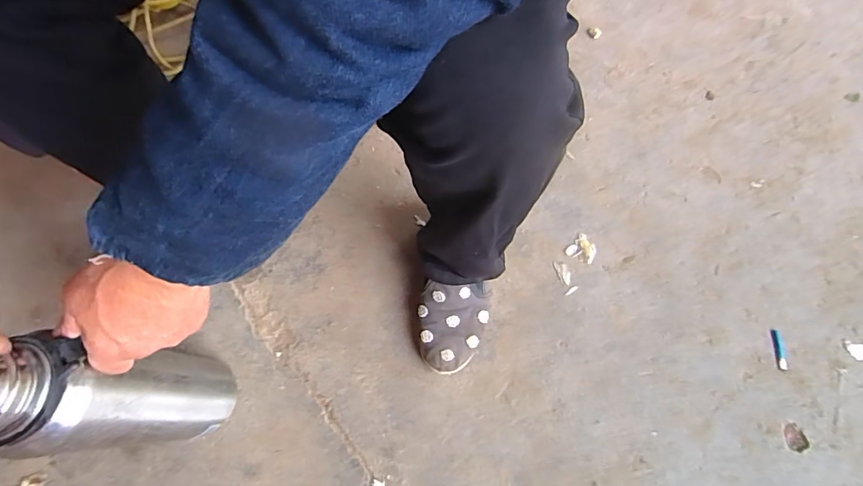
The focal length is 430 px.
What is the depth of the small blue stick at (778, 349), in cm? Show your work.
Edge pixels: (774, 329), (783, 371)
Real size ~ 5.3 cm
Apparent size = sqrt((783 - 774)**2 + (371 - 329)**2) = 43 px
Depth = focal length * real size / apparent size = 430 * 5.3 / 43 = 53.0 cm
